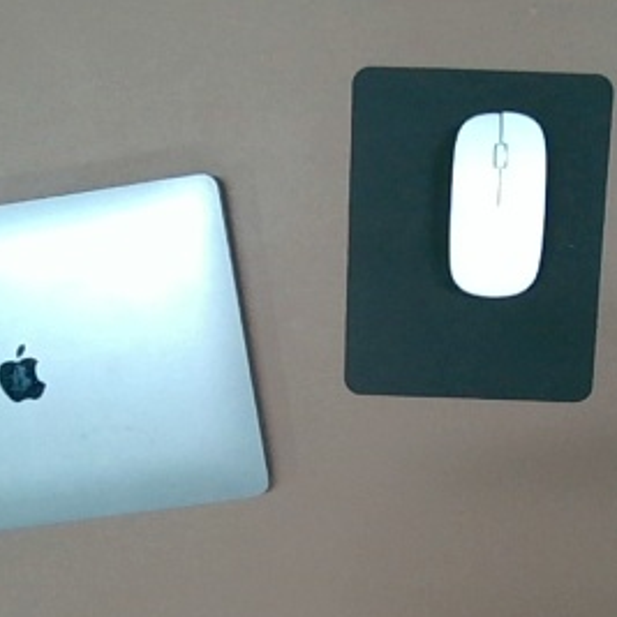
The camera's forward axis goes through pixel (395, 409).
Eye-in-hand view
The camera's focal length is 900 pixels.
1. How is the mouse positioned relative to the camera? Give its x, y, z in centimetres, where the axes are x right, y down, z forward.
(6.3, -14.5, 55.2)
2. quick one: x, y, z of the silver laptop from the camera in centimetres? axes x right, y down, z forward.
(-24.4, -3.0, 59.0)
